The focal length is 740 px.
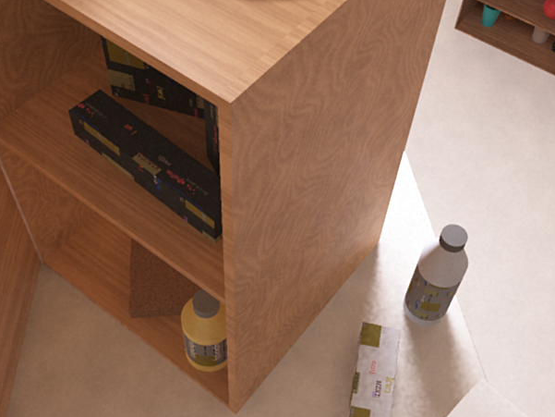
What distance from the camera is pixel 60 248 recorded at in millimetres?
988

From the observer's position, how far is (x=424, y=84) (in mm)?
2534

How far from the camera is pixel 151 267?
953mm

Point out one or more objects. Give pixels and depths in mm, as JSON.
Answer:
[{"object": "box", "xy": [151, 161], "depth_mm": 702}, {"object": "bottle", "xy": [205, 332], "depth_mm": 823}]

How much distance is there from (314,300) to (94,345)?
27.8cm

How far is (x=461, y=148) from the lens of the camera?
237.6 cm

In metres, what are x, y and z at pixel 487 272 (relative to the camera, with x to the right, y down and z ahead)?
(0.596, 0.181, 2.112)

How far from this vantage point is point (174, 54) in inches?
18.46

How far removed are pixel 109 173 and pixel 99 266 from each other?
26.9 cm

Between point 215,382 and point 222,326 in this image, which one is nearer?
point 222,326

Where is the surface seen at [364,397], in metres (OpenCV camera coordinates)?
(0.100, 0.217, 0.856)

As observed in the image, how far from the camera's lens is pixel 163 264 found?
95.6 centimetres

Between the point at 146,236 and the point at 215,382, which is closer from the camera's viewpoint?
the point at 146,236

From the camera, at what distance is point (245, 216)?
0.56 meters

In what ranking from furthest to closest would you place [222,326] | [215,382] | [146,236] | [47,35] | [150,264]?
[150,264] → [215,382] → [222,326] → [47,35] → [146,236]

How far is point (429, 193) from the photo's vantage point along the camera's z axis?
2.27 metres

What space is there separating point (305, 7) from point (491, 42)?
2.34m

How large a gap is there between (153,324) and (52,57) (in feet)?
1.14
